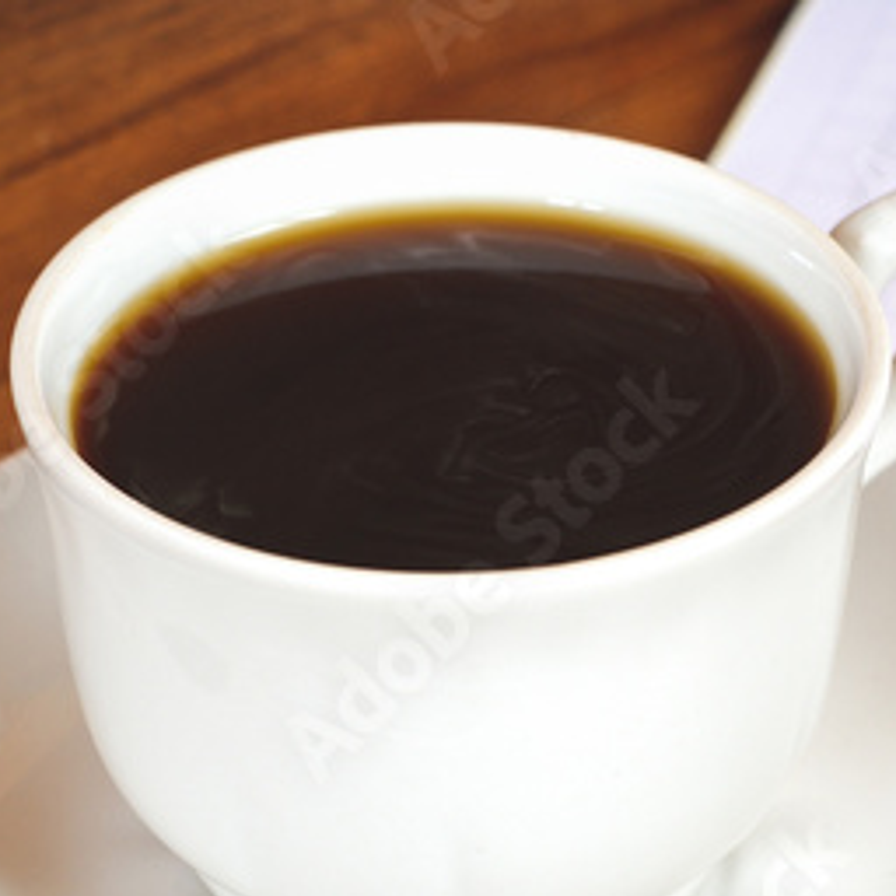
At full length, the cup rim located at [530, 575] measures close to 0.083 meters.
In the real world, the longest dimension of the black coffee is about 0.079 meters.
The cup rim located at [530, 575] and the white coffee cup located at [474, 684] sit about 0.013 meters from each other.
